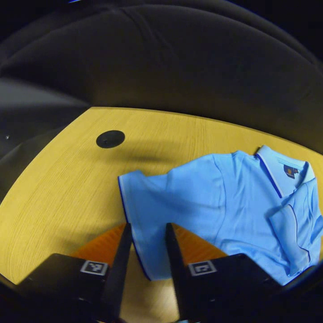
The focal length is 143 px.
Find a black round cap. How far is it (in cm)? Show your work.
Location: (110, 139)
Edges: (95, 141), (125, 137)
Span in the image = √((125 - 95)² + (141 - 137)²) = 30 px
Actual span ≈ 5.7 cm
Depth = focal length × actual span / span in the image = 143 × 5.7 / 30 = 27.2 cm
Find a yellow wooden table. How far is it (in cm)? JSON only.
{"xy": [64, 188], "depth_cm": 18.8}
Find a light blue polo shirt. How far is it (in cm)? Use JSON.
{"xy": [222, 202], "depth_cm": 15.9}
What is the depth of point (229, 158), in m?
0.210
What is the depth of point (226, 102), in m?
0.243
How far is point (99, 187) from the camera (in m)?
0.190
